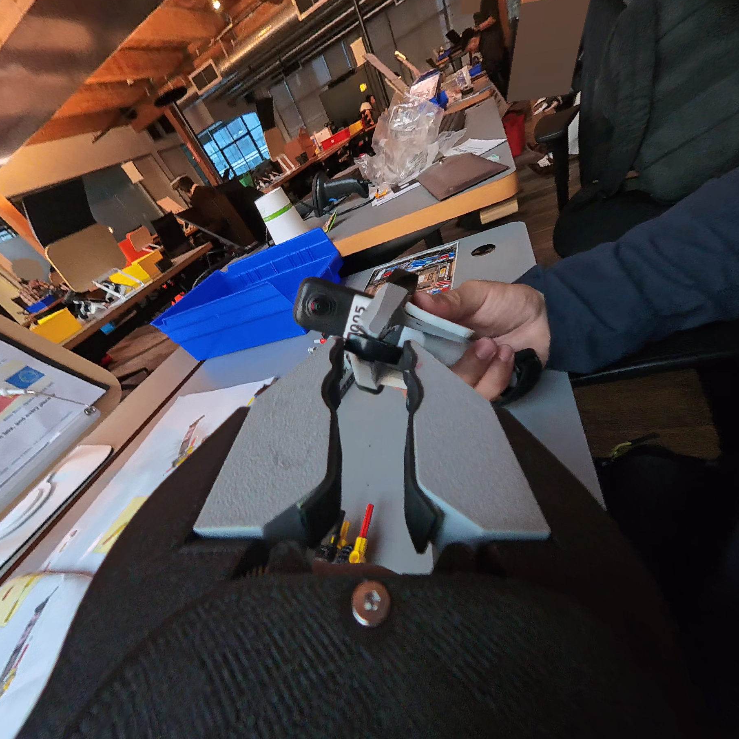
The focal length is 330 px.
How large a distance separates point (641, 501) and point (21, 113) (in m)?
6.713

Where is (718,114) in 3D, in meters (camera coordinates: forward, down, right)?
(0.687, -0.537, 0.737)

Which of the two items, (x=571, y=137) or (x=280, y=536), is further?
(x=571, y=137)

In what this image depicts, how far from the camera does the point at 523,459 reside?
77mm

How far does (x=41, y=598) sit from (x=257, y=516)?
39.2 centimetres

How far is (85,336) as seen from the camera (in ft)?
4.990

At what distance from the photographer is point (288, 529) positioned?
66mm

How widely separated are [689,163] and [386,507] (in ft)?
3.349

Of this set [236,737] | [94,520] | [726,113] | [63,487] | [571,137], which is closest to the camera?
[236,737]

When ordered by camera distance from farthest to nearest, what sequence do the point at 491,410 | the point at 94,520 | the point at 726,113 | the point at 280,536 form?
the point at 726,113, the point at 94,520, the point at 491,410, the point at 280,536

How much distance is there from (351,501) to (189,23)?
7.584 metres

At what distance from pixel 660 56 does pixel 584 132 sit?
0.983ft

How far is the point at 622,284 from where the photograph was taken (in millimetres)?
242

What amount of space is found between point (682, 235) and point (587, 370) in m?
0.117

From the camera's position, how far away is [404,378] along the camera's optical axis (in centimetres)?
12.4

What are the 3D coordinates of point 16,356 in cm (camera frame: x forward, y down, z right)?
(45.0, -1.8, -47.4)

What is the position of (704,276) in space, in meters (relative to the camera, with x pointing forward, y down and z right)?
(0.235, -0.067, 0.242)

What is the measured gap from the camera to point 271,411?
0.093 meters

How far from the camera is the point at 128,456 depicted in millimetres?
470

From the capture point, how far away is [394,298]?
17.3cm

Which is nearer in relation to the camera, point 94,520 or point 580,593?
point 580,593

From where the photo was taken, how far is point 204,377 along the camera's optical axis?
57.4 cm
